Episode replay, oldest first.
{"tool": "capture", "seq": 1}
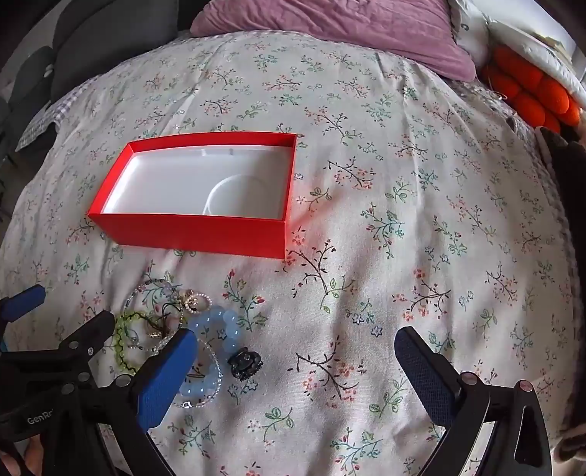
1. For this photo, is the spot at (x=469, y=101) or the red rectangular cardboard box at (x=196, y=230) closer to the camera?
the red rectangular cardboard box at (x=196, y=230)
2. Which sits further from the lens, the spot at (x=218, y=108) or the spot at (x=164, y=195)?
the spot at (x=218, y=108)
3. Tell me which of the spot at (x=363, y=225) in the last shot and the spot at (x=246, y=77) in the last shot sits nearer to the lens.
the spot at (x=363, y=225) in the last shot
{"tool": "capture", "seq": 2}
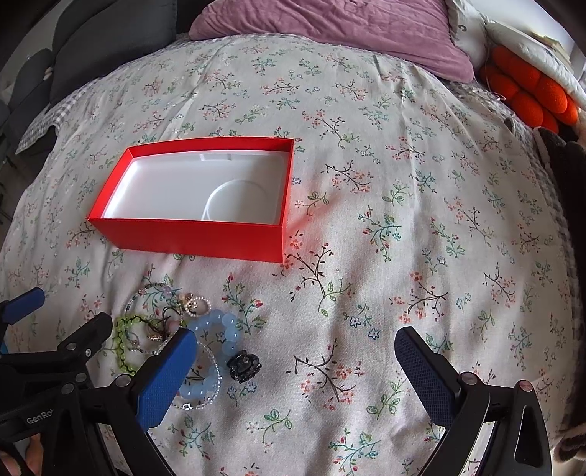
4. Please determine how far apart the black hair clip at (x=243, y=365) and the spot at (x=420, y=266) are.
17.6 centimeters
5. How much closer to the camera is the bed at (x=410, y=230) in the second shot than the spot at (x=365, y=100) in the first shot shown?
9.1 centimeters
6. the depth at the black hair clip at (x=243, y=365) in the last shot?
14.5 centimeters
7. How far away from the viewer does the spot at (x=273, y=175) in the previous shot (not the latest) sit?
18.8 centimeters
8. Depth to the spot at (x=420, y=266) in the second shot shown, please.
20.0 centimeters
